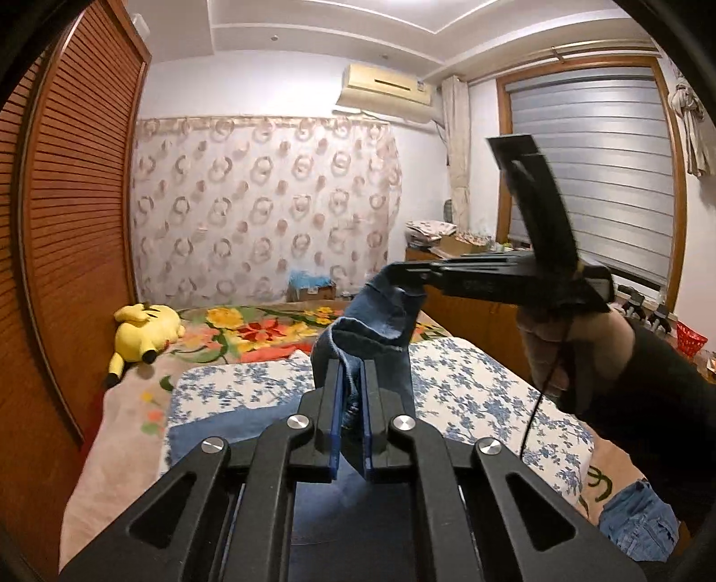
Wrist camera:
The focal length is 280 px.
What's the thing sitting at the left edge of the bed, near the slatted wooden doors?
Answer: A yellow plush toy
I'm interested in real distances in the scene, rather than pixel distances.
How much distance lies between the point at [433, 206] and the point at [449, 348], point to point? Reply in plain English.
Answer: Straight-line distance, the point at [433, 206] to the point at [449, 348]: 207.9 cm.
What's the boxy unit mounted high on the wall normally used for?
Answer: Cooling or heating the room
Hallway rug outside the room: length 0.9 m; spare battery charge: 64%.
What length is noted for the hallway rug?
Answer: The hallway rug is noted as 0.9 m long.
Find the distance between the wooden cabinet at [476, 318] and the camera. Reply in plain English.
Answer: The z-distance from the camera to the wooden cabinet at [476, 318] is 169.1 cm.
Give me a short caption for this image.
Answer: Grippers handling denim in a bedroom
